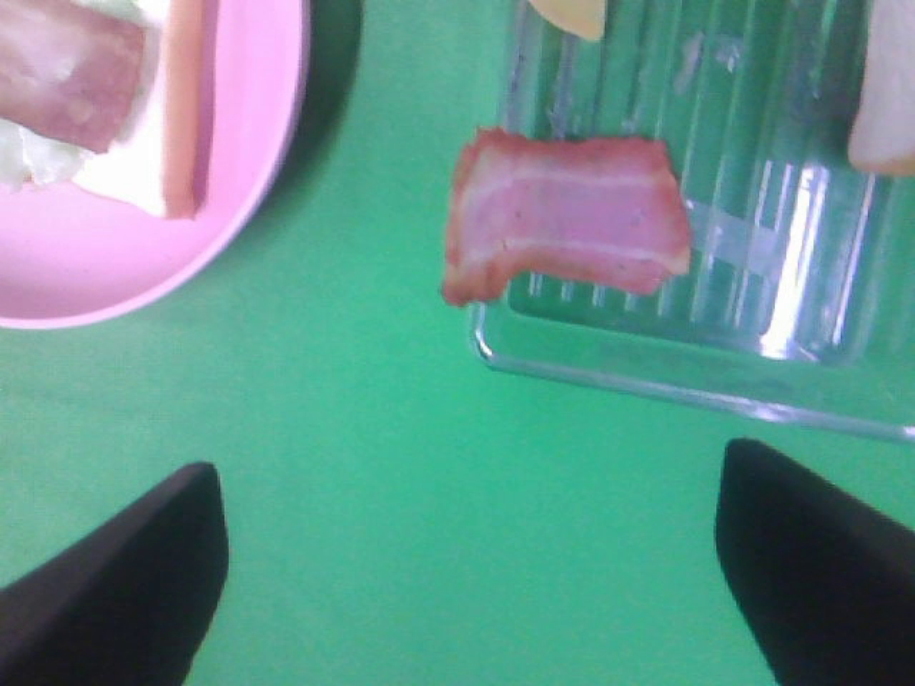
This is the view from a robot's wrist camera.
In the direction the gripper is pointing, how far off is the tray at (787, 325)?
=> Roughly 12.2 cm ahead of the tips.
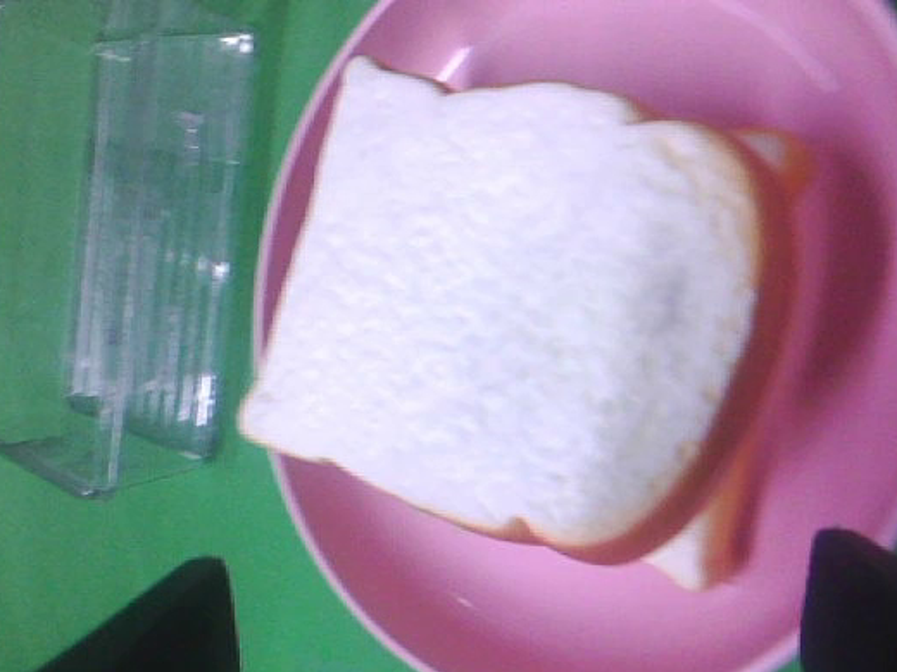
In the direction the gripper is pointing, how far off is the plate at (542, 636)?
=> Roughly 10.1 cm ahead of the tips.
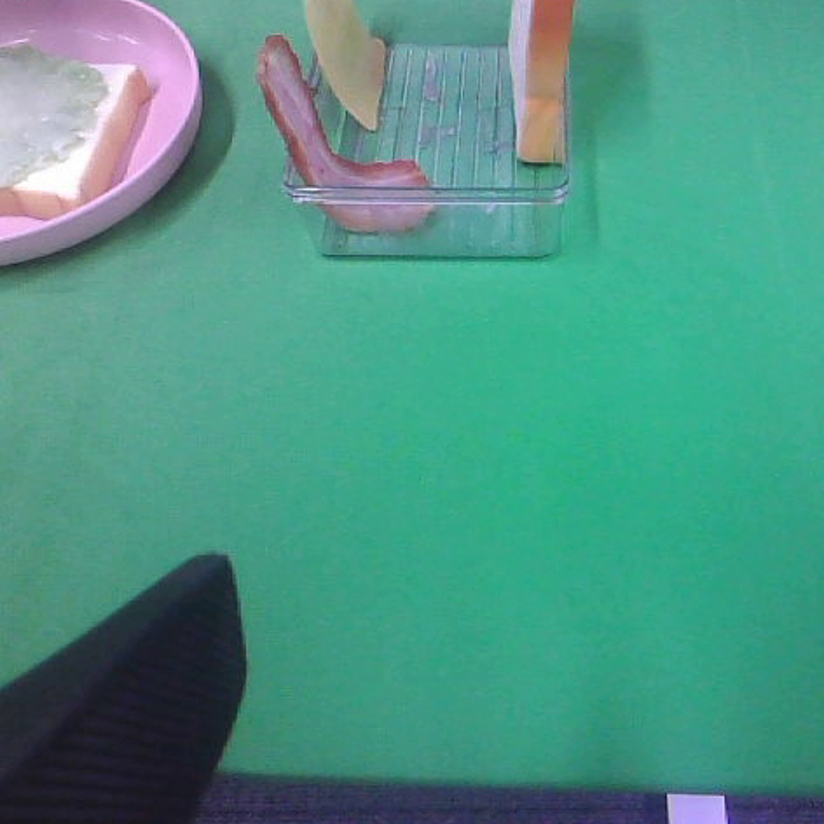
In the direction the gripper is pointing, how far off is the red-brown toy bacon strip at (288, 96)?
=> Roughly 32.2 cm ahead of the tips.
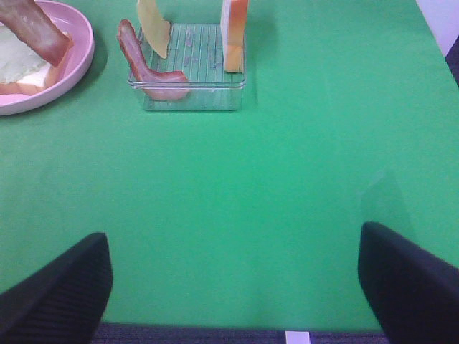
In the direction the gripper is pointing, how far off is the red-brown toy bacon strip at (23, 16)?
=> Roughly 35.6 cm ahead of the tips.
